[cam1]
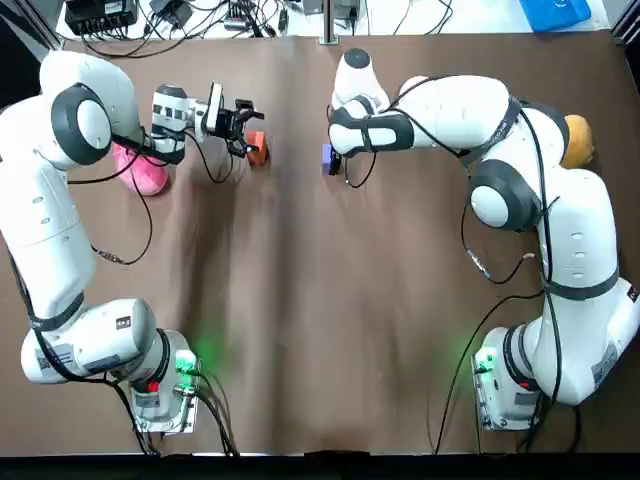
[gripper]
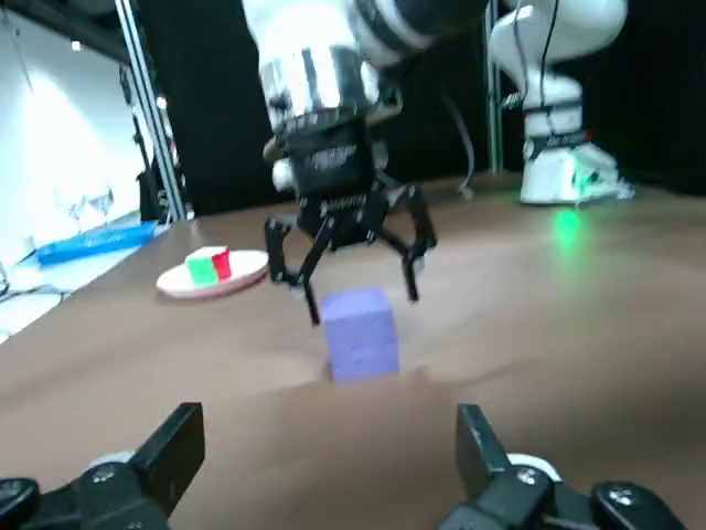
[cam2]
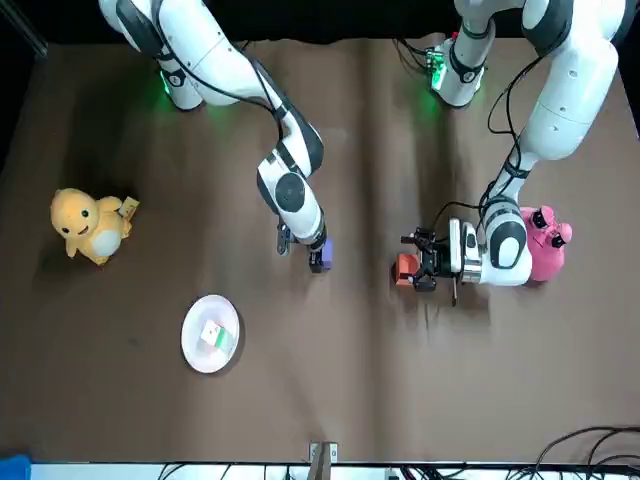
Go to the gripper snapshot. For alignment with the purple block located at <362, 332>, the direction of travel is right.
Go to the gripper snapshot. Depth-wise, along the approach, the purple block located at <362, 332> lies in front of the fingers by 0.20 meters.
